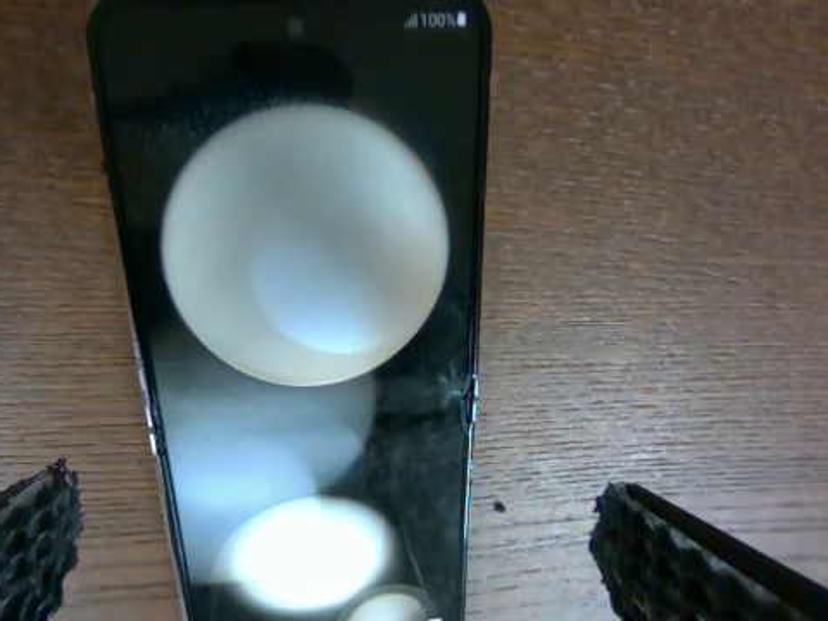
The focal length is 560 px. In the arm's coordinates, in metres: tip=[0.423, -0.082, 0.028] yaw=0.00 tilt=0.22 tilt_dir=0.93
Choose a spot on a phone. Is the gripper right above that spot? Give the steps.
Phone: pixel (292, 109)
Where the gripper would land: (327, 425)
Offset right in the image ~ -0.007 m
Offset up in the image ~ 0.066 m
Image right, in the arm's axes = (cos(yaw), sin(yaw)) = (cos(0.00), sin(0.00)) = (1.000, 0.000)
Image up, in the arm's axes = (-sin(yaw), cos(yaw)) = (0.000, 1.000)
Move = offset right * image right + offset up * image up = -0.007 * (1.000, 0.000) + 0.066 * (0.000, 1.000) = (-0.007, 0.066) m
Goal = tip + move = (0.423, -0.082) + (-0.007, 0.066) = (0.416, -0.016) m
Distance to move = sqrt((-0.007)**2 + 0.066**2) = 0.066 m
Lined up (within 0.02 m)? 0.066 >= 0.02, so no
